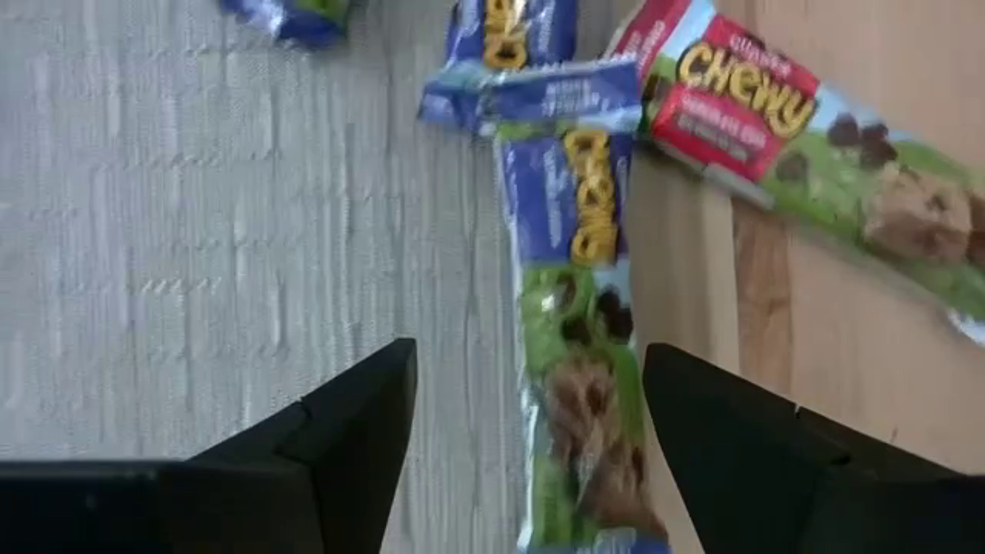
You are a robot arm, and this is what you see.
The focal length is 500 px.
<question>up or down, gripper frame, gripper line to the red-ended bar seen at column 801, row 154, how far</question>
<answer>4.3 cm up</answer>
<question>Give the lateral move that would center the gripper on the red-ended bar seen at column 801, row 154.</question>
<answer>6.5 cm to the right</answer>
<question>Where's the blue-and-green bar seen at column 577, row 293 relative to you, gripper frame, all three ways?</question>
<answer>0.9 cm to the right, 1.3 cm up, 1.3 cm forward</answer>
